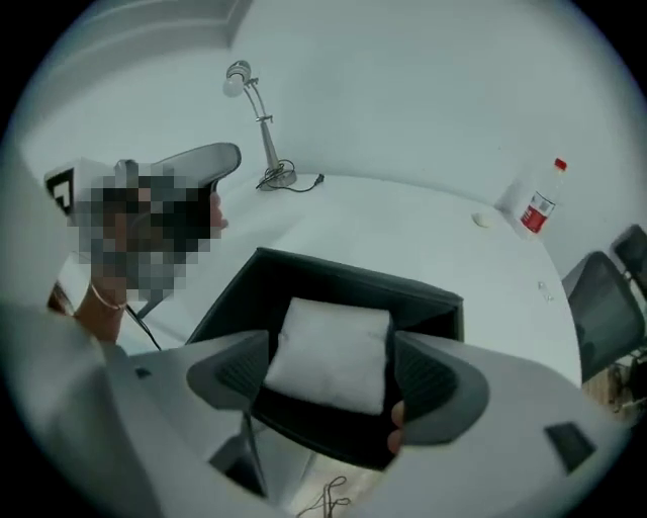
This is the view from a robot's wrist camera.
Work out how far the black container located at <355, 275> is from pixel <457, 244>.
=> 27.8 centimetres
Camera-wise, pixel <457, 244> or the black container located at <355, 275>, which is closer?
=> the black container located at <355, 275>
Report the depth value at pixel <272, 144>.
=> 45.2 centimetres
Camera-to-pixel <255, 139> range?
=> 62.5 centimetres
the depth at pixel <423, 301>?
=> 10.8 centimetres
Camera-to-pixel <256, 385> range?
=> 6.3 centimetres
